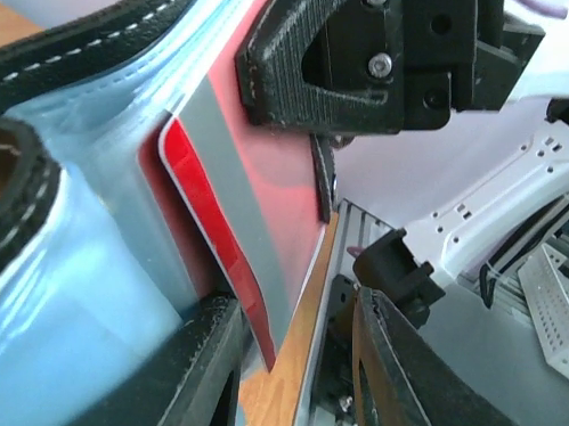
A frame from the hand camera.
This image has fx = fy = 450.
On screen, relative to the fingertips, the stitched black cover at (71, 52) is higher.
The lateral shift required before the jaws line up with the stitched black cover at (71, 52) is 0.031m left.
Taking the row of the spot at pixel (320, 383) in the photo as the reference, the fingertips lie above it.
